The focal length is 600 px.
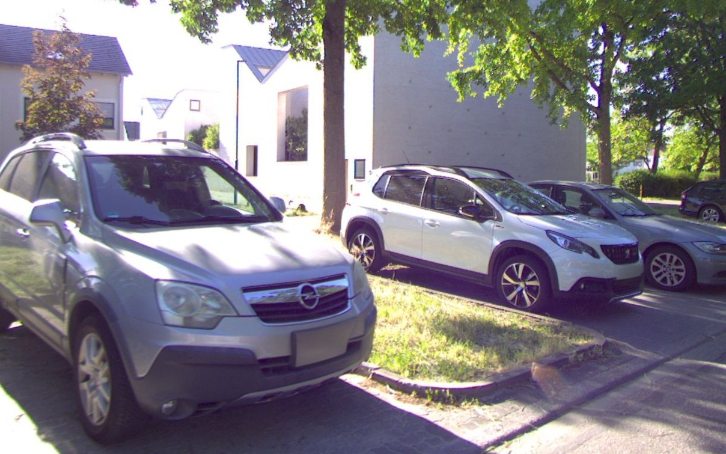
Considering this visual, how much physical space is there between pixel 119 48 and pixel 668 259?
34.7 meters

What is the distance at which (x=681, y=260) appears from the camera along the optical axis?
848 centimetres

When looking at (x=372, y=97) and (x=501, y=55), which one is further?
(x=372, y=97)

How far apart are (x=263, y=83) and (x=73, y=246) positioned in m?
37.2

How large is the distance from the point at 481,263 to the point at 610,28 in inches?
604

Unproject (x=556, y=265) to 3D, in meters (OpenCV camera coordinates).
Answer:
(2.02, 0.38, 6.50)

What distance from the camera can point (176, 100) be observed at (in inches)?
2241

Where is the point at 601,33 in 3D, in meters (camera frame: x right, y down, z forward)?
(7.86, -6.14, 19.74)

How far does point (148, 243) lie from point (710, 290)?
25.1 ft

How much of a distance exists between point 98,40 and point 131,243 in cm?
3715

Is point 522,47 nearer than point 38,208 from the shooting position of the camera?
No

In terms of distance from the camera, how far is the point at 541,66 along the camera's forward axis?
19620mm

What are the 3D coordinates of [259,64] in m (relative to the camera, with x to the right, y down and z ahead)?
(-7.52, -11.29, 42.10)

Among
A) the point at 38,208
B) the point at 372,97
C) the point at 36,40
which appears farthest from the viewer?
the point at 372,97

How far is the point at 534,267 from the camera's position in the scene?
6.85 meters

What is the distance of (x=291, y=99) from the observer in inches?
1722

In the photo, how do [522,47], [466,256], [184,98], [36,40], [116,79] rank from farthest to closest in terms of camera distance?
1. [184,98]
2. [116,79]
3. [36,40]
4. [522,47]
5. [466,256]

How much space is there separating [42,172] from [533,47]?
18.1 m

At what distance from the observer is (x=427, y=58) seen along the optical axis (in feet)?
98.6

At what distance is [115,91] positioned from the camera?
108 ft

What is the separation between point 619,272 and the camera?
6.56 metres

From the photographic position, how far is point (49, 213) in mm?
3707
